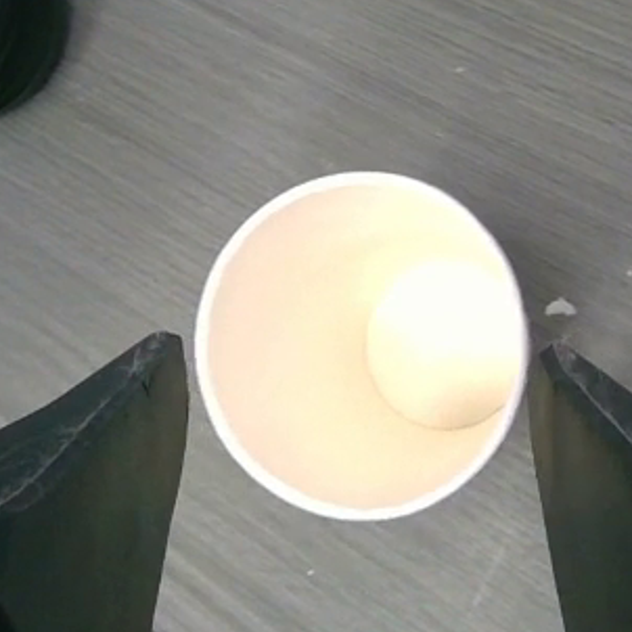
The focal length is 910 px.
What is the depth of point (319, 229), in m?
0.259
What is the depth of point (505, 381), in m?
0.319
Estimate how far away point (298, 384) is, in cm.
27.0
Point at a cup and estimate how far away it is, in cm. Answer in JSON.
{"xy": [356, 323], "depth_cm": 31.9}
